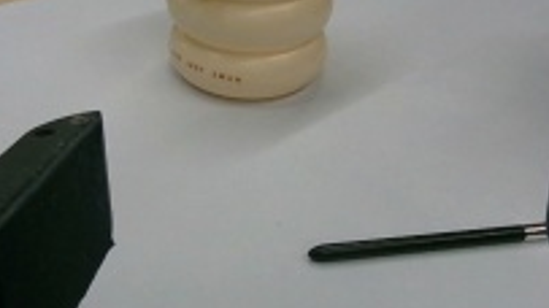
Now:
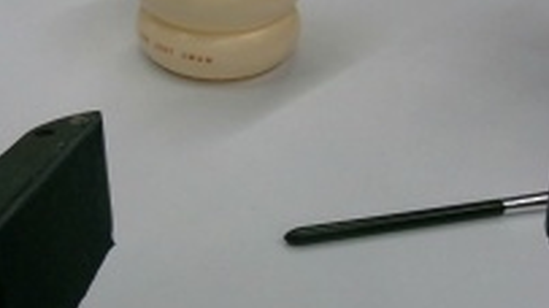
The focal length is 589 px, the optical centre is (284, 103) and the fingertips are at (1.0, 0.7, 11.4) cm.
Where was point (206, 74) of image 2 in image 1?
[235, 93]
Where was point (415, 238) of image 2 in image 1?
[435, 260]
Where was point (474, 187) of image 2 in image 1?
[495, 212]
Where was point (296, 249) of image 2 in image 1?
[314, 267]
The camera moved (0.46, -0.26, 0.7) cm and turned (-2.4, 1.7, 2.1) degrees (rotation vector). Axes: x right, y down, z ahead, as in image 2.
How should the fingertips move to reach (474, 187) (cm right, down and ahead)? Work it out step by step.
Same point in image 1: (495, 212)
Lens distortion: small
Without the rotation = (495, 212) rotated by (2.4, -1.7, -2.1) degrees = (478, 178)
Disparity in y = 178 − 187 = -9 px, too small to triangulate
Depth ≈ 28.6 cm
Right of the camera = (x − centre x) × depth / focal length = (474 − 284) × 28.6 / 589 = 9.2 cm
Down from the camera = (y − centre y) × depth / focal length = (187 − 103) × 28.6 / 589 = 4.1 cm
Offset = (right, down, depth) − fingertips = (9.2, 4.1, 28.6) − (1.0, 0.7, 11.4) = (8.2, 3.4, 17.2) cm
Between the fingers? no
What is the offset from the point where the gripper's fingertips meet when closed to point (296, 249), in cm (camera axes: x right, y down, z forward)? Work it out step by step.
Same point in image 1: (314, 267)
Lens distortion: small
Without the rotation = (314, 267) rotated by (2.4, -1.7, -2.1) degrees = (302, 240)
Disparity in y = 240 − 249 = -9 px, too small to triangulate
Depth ≈ 24.8 cm
Right of the camera = (x − centre x) × depth / focal length = (296 − 284) × 24.8 / 589 = 0.5 cm
Down from the camera = (y − centre y) × depth / focal length = (249 − 103) × 24.8 / 589 = 6.1 cm
Offset = (right, down, depth) − fingertips = (0.5, 6.1, 24.8) − (1.0, 0.7, 11.4) = (-0.5, 5.4, 13.4) cm
Between the fingers? no
